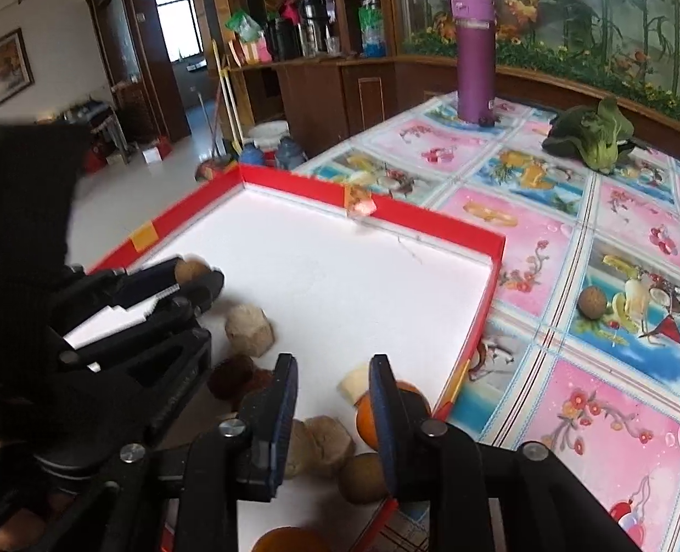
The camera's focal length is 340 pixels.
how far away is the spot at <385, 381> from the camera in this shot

Approximately 102 millimeters.

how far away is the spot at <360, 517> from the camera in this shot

Approximately 124 millimeters.

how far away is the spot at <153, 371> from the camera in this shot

Approximately 109 millimeters.

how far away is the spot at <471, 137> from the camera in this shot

Approximately 424 millimeters.

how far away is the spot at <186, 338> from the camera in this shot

Approximately 121 millimeters.

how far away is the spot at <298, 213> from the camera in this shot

Approximately 296 millimeters.

